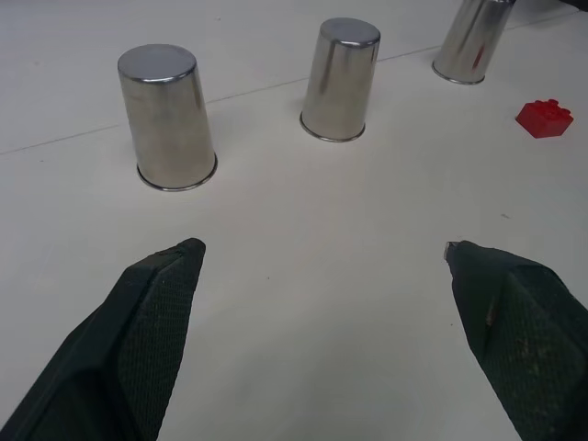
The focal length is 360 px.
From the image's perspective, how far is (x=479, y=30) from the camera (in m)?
0.346

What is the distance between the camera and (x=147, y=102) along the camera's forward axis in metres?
0.199

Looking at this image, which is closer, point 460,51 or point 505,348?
point 505,348

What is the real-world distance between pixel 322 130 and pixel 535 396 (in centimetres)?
25.6

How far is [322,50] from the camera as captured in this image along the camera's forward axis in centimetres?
26.1

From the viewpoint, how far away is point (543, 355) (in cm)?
6.3

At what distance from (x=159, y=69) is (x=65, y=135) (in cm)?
12.6

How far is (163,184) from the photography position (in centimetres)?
24.4

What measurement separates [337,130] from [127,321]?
25.9 cm

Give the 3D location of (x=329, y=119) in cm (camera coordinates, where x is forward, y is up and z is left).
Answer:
(29.0, 8.2, -2.8)

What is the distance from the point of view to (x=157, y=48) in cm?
21.2

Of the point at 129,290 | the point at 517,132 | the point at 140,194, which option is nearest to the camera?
the point at 129,290

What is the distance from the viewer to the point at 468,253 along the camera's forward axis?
8.9 cm

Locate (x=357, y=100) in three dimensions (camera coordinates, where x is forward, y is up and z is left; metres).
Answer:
(0.282, 0.095, -0.050)

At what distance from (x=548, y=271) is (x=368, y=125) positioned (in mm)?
265

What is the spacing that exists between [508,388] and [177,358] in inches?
2.75

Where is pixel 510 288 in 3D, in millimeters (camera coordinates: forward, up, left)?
(71, -13, -43)

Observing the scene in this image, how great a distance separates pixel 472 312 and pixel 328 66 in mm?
225

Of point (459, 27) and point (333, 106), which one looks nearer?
point (333, 106)

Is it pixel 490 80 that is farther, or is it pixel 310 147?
pixel 490 80

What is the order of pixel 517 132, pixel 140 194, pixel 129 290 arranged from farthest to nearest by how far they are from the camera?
pixel 517 132, pixel 140 194, pixel 129 290

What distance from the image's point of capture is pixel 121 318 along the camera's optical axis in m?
0.062

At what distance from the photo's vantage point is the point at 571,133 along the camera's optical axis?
337mm
